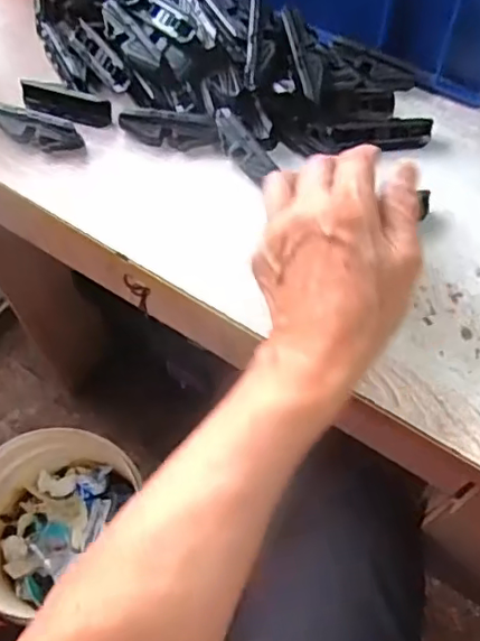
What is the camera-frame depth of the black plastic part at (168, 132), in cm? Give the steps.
Edge pixels: (118, 124), (219, 134)
Physical span across the view ≈ 7.6 cm
Span in pixels = √((219 - 118)² + (134 - 124)²) = 101 px
Focal length ≈ 650 px
Depth = focal length × physical span / span in pixels = 650 × 7.6 / 101 = 48.9 cm
